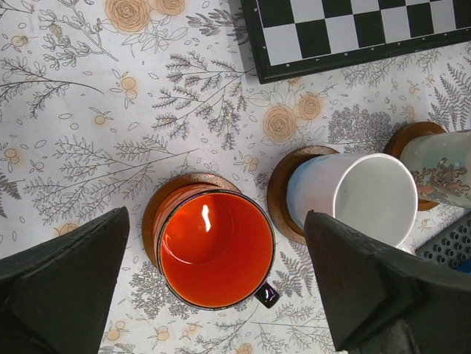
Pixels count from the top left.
**With the gripper opened to 40mm, will the orange cup at 213,228 fit between the fingers? Write 1 for yes and 0 for no.**
0

**how far away is the white cup at 354,187 from the camera in this shot
(Unit: millimeters) Digits only.**
337

**Identify the one closer to the camera: the orange cup at 213,228 or the handle at 267,295.**
handle

